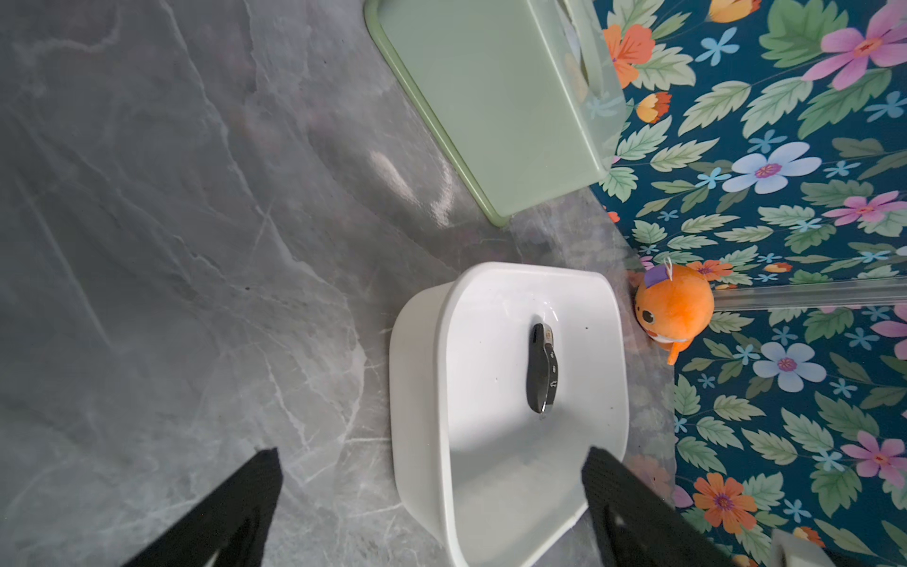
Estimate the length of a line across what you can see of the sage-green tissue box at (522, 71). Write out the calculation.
Actual size: about 15.1 cm
Edges: (422, 118), (602, 35)
Size in pixels = sqrt((602 - 422)^2 + (118 - 35)^2) = 198 px
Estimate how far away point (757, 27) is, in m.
0.290
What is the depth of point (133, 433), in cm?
12.4
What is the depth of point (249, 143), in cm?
16.2
